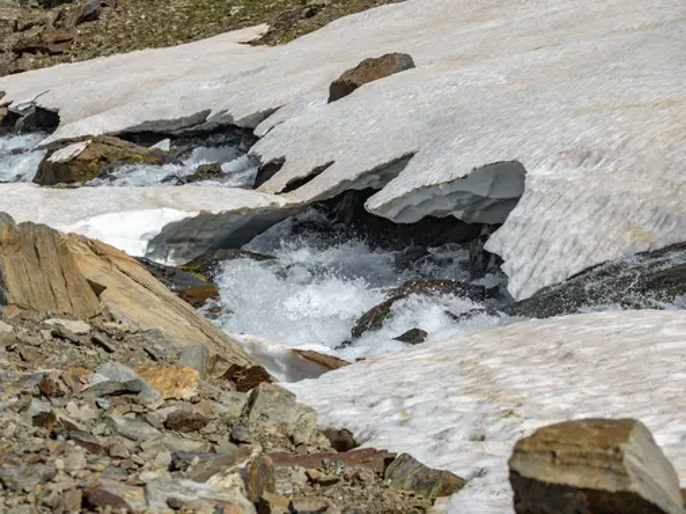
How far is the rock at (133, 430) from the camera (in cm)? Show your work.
Edge pixels: (106, 419), (160, 436)
Physical span ~ 40.3 cm
Span in pixels = sqrt((160 - 106)**2 + (436 - 419)**2) = 57 px
Focal length ~ 1030 px
Distance from the camera = focal length * physical span / span in pixels = 1030 * 40.3 / 57 = 728.2 cm
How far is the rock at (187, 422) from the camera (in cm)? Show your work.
Edge pixels: (166, 417), (209, 422)
Physical span ~ 32.3 cm
Span in pixels = sqrt((209 - 166)**2 + (422 - 417)**2) = 43 px
Distance from the camera = focal length * physical span / span in pixels = 1030 * 32.3 / 43 = 773.7 cm
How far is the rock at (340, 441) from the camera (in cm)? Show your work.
Edge pixels: (322, 430), (358, 445)
Physical span ~ 31.9 cm
Span in pixels = sqrt((358 - 322)**2 + (445 - 430)**2) = 39 px
Distance from the camera = focal length * physical span / span in pixels = 1030 * 31.9 / 39 = 842.5 cm
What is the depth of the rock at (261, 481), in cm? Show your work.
Edge pixels: (258, 454), (258, 502)
Physical span ~ 30.0 cm
Span in pixels = 502 - 454 = 48 px
Distance from the camera = focal length * physical span / span in pixels = 1030 * 30.0 / 48 = 643.8 cm
